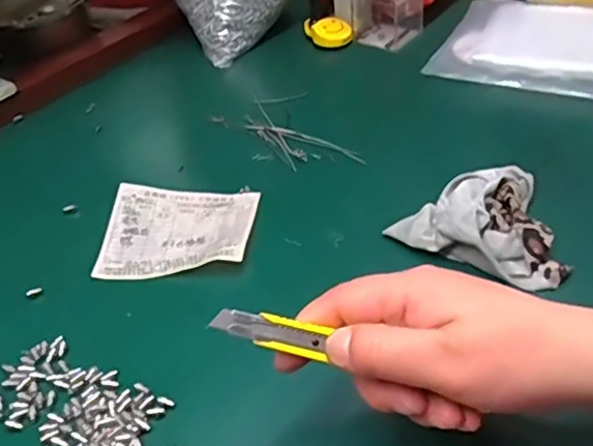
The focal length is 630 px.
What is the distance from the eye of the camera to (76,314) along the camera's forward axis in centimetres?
41.1

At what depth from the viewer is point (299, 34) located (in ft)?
2.279

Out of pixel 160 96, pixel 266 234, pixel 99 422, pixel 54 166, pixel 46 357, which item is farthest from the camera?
pixel 160 96

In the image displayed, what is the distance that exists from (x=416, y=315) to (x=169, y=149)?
33.6 cm

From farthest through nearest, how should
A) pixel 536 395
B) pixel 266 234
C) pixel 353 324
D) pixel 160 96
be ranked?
pixel 160 96, pixel 266 234, pixel 353 324, pixel 536 395

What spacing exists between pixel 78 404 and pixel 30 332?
0.075m

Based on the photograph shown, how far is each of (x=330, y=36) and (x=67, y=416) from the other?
0.469 metres

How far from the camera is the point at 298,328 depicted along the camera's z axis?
287 millimetres

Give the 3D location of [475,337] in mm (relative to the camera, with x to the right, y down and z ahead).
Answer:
(73, 47, 256)

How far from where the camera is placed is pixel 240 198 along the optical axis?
0.487m

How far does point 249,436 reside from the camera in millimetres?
338

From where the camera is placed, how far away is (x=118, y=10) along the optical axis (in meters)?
0.720

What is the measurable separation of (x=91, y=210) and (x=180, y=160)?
8.7 centimetres

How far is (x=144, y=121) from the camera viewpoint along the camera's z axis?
58.9cm

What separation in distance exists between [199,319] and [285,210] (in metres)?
0.117

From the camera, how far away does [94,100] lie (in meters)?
0.634

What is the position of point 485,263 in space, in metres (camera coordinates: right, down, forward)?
(0.119, 0.025, 0.395)

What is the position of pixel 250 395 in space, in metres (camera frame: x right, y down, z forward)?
(-0.025, 0.096, 0.350)

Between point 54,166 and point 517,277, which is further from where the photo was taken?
point 54,166

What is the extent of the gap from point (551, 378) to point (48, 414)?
0.265m

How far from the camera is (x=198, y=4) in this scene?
66.9cm

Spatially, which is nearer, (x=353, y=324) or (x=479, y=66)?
(x=353, y=324)

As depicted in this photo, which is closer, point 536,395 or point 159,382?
point 536,395
